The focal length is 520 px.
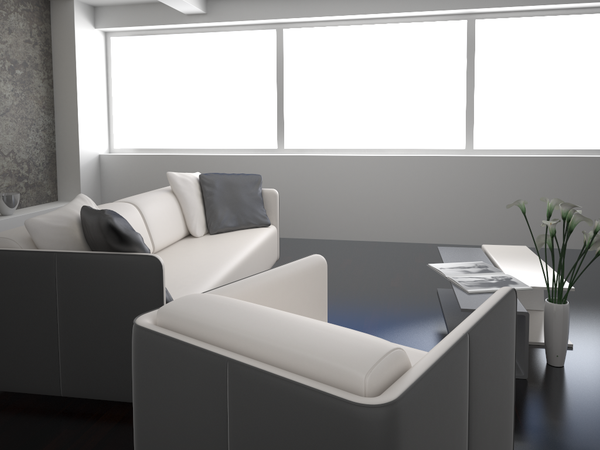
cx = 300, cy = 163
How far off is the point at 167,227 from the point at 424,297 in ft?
5.91

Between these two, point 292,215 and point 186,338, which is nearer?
point 186,338

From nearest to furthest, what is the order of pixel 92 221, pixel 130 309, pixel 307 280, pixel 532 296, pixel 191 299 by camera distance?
pixel 191 299 < pixel 307 280 < pixel 130 309 < pixel 92 221 < pixel 532 296

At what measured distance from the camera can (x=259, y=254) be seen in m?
3.57

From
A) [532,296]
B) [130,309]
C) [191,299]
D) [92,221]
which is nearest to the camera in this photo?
[191,299]

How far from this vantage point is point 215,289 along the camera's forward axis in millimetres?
1590

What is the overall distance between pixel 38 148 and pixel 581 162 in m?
5.29

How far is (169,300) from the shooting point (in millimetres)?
2156

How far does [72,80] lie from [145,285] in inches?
160

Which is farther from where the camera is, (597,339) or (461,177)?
(461,177)

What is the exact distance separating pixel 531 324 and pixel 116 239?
7.68 feet

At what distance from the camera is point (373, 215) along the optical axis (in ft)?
17.1

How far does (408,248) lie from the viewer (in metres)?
4.92

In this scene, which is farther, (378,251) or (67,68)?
(67,68)

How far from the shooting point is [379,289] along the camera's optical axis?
3.67 meters

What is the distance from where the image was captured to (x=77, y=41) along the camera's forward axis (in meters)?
5.42

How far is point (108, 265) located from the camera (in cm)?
206

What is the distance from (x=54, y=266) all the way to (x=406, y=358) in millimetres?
1578

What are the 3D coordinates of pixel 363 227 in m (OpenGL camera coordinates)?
(0.65, -0.65, -5.24)

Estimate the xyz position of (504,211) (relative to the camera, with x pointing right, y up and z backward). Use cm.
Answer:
(196, -46, -495)

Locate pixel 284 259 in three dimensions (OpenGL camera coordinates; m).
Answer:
(-0.14, -0.85, -4.52)

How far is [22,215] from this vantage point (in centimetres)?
466

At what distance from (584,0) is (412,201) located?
2.41 metres
